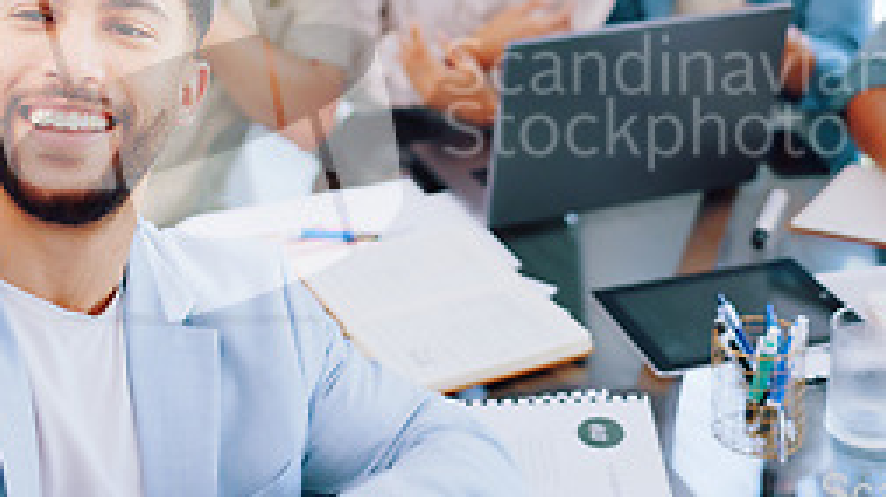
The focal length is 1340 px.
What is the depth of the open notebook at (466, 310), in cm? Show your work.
Edge pixels: (307, 280), (590, 350)
Real size parallel to the image plane ~ 26.6 cm
Apparent size = sqrt((590 - 307)**2 + (350 - 280)**2) = 292 px
Depth = focal length * real size / apparent size = 1340 * 26.6 / 292 = 122.1 cm
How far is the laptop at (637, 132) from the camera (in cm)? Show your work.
Edge pixels: (483, 133), (781, 80)
Real size parallel to the image plane ~ 31.6 cm
Apparent size = sqrt((781 - 483)**2 + (133 - 80)**2) = 303 px
Depth = focal length * real size / apparent size = 1340 * 31.6 / 303 = 139.7 cm
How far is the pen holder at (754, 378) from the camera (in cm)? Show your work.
Edge pixels: (762, 314), (755, 458)
Real size parallel to the image plane ~ 11.2 cm
Apparent size = sqrt((762 - 755)**2 + (458 - 314)**2) = 144 px
Depth = focal length * real size / apparent size = 1340 * 11.2 / 144 = 104.2 cm
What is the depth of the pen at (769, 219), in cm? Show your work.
Edge pixels: (785, 188), (754, 250)
Real size parallel to the image plane ~ 7.3 cm
Apparent size = sqrt((785 - 754)**2 + (250 - 188)**2) = 69 px
Depth = focal length * real size / apparent size = 1340 * 7.3 / 69 = 141.8 cm
